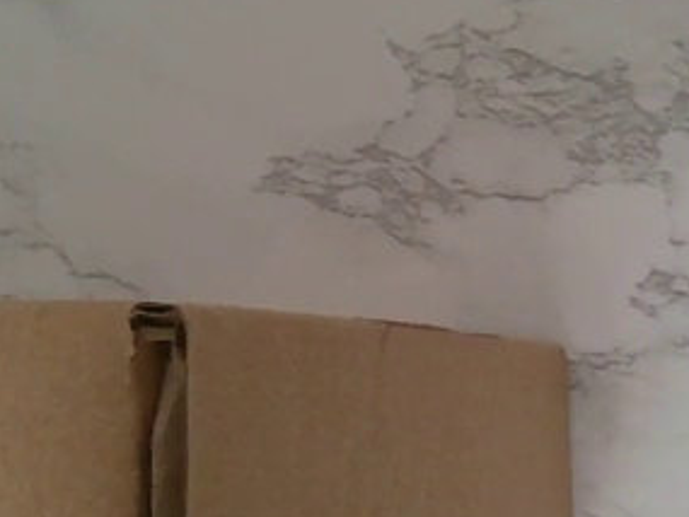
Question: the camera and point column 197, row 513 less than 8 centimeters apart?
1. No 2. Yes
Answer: 1

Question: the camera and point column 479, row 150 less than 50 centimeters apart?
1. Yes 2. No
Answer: 1

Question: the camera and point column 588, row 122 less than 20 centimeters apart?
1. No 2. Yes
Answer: 1

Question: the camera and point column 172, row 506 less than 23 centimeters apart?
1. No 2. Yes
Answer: 2

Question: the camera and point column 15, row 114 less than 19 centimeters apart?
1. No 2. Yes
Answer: 1

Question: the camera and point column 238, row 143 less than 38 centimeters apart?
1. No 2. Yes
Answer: 2

